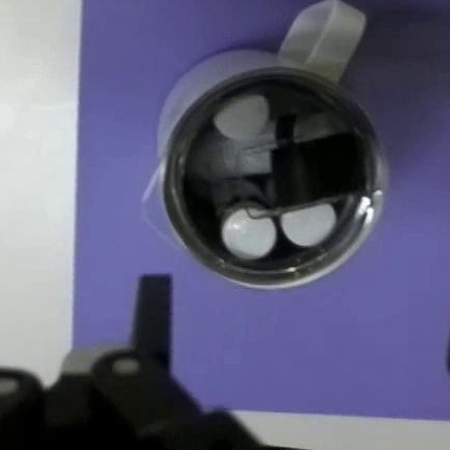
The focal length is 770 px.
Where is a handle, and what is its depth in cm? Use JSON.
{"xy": [329, 34], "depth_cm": 28.7}
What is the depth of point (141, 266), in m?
0.402
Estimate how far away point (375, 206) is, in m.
0.292
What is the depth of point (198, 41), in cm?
36.7
